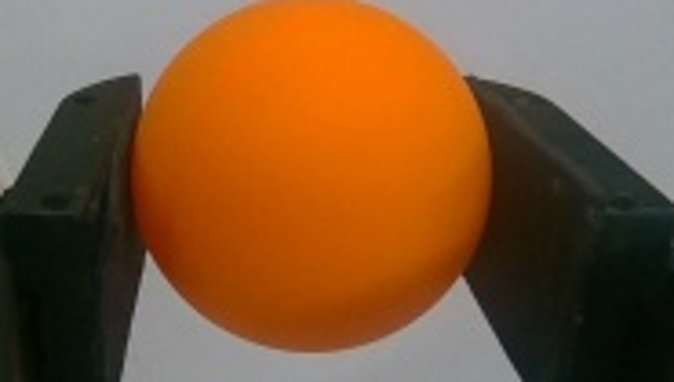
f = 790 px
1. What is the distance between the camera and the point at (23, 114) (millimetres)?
245 mm
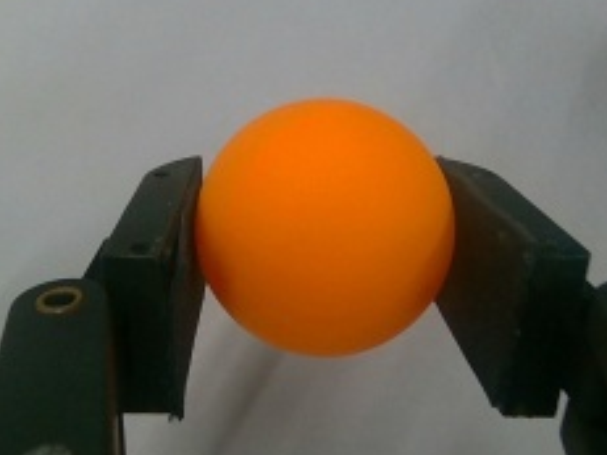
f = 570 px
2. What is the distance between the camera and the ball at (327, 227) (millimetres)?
82 mm
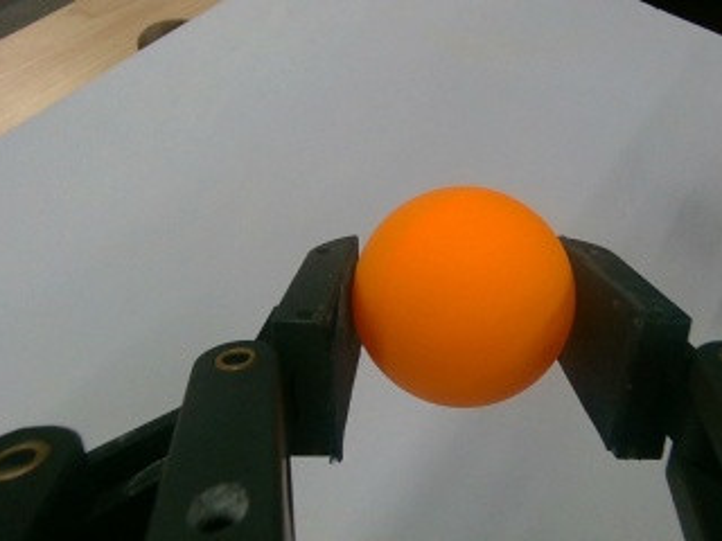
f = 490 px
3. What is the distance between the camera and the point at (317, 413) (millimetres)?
79 mm
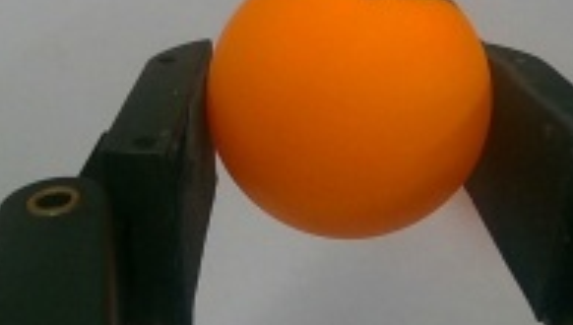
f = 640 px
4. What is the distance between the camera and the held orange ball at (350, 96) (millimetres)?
80 mm
